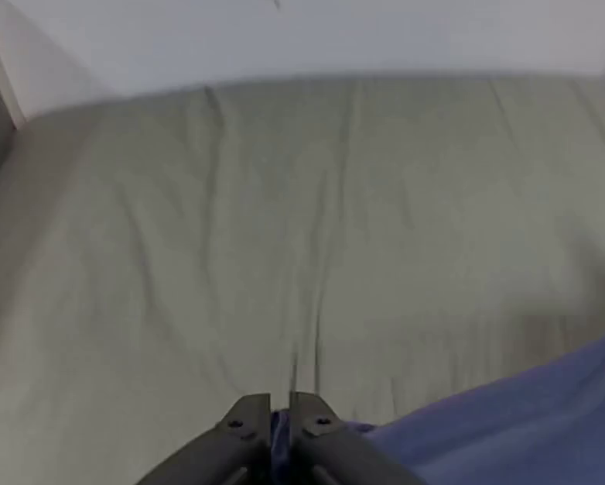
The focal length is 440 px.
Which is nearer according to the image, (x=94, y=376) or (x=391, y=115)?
(x=94, y=376)

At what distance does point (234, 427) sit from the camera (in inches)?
3.72

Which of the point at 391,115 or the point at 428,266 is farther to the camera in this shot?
the point at 391,115

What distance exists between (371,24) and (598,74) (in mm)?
600

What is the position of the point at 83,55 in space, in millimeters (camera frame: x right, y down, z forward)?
(-436, -372, 756)

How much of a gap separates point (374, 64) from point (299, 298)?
0.570m

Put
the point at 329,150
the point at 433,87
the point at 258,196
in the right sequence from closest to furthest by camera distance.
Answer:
the point at 258,196 < the point at 329,150 < the point at 433,87

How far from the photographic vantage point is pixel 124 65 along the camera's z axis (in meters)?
0.786

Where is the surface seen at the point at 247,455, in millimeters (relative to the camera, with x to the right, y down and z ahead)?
(-11, 44, 84)

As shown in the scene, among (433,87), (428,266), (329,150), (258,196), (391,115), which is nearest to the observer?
(428,266)

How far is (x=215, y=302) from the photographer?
1.564 feet

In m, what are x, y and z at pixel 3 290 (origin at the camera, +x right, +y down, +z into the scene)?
(-0.393, 0.069, 0.493)

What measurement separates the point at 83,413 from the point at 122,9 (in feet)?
2.289

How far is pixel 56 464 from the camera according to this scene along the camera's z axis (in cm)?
34.6

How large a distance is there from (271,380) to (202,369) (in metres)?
0.070

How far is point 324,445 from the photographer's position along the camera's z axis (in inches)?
3.36

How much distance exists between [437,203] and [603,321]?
0.860 feet

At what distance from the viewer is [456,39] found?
800mm

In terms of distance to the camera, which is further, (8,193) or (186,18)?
(186,18)

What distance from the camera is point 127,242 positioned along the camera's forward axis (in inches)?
21.40

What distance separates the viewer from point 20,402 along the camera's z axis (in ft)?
1.274

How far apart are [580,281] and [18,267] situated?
72.7cm

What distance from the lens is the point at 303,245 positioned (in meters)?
0.528
